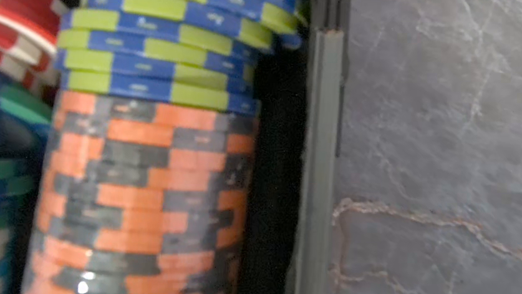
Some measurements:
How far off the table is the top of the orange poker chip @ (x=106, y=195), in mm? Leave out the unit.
53
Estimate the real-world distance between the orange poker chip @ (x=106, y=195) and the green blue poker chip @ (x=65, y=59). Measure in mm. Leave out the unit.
24
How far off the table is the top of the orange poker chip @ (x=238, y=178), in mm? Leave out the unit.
53
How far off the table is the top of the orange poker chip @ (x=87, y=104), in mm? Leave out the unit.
53
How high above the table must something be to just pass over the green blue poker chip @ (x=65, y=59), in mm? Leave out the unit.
53
